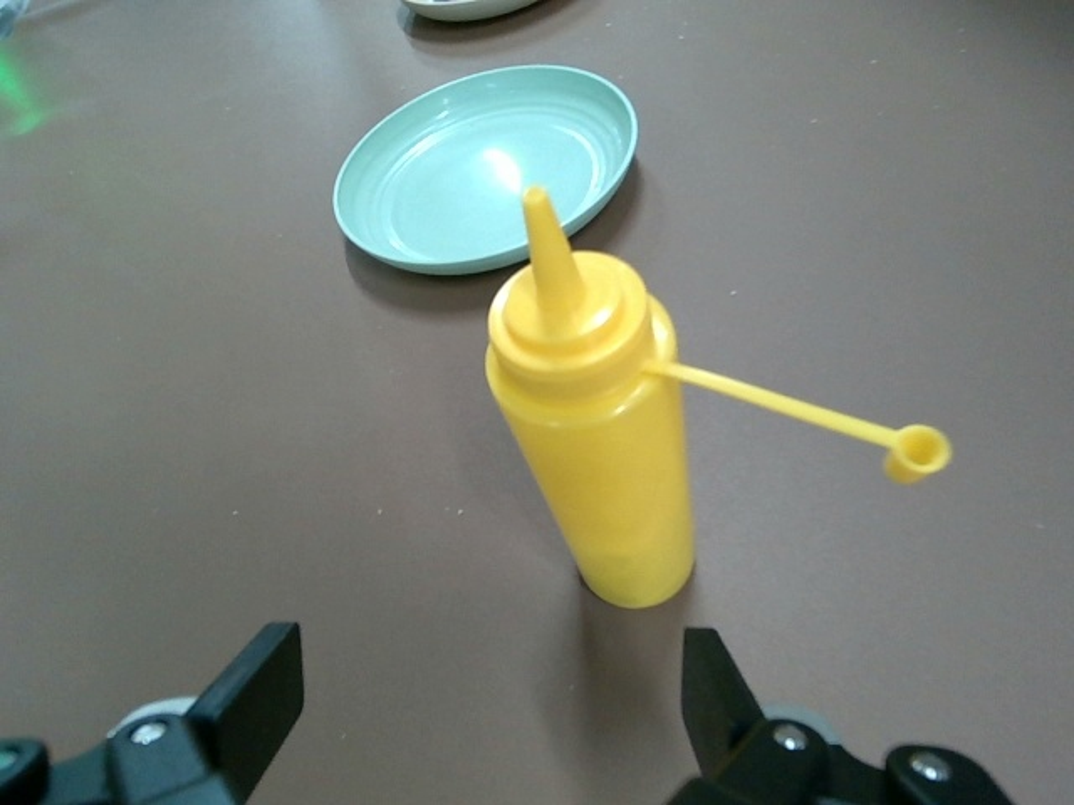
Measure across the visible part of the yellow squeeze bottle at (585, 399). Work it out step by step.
Real size ≈ 4.3 cm
Edges: (513, 435), (675, 357)
Size in the image = sqrt((675 - 513)^2 + (435 - 357)^2) = 180 px
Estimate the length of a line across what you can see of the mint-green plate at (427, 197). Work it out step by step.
Real size ≈ 19.4 cm
Edges: (350, 238), (626, 100)
Size in the image = sqrt((626 - 350)^2 + (238 - 100)^2) = 309 px
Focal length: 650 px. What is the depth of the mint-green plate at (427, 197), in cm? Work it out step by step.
Distance from the camera = focal length * real size / size in the image = 650 * 19.4 / 309 = 40.8 cm
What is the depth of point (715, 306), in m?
0.331
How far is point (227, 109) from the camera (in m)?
0.584
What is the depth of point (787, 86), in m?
0.423
